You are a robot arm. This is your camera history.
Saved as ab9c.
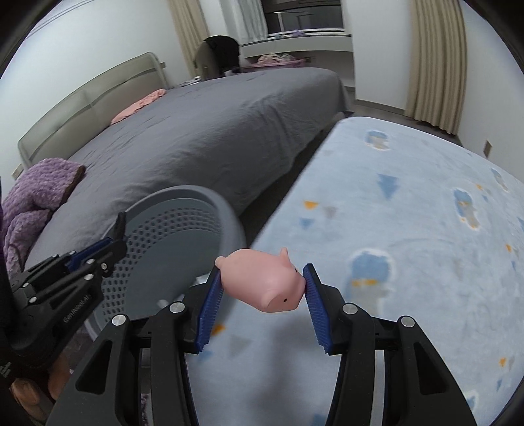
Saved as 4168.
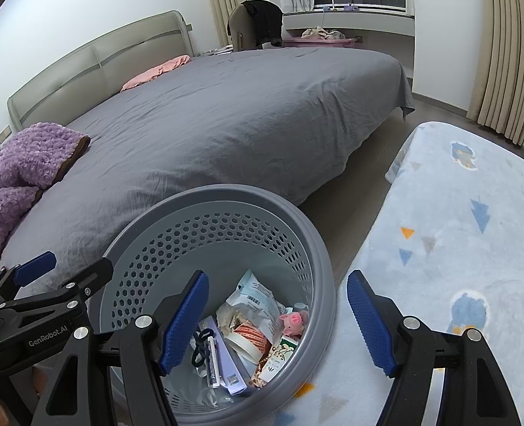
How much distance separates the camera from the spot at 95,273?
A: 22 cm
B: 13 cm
B
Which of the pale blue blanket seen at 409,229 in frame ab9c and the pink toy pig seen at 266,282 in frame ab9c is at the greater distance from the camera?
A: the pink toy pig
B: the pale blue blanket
B
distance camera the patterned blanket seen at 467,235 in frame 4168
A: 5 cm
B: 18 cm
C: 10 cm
B
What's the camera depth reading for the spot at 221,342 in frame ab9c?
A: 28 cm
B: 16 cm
B
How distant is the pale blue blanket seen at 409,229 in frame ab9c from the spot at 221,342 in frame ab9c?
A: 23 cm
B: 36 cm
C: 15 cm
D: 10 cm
A
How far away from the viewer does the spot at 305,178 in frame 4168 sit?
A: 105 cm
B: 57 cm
B
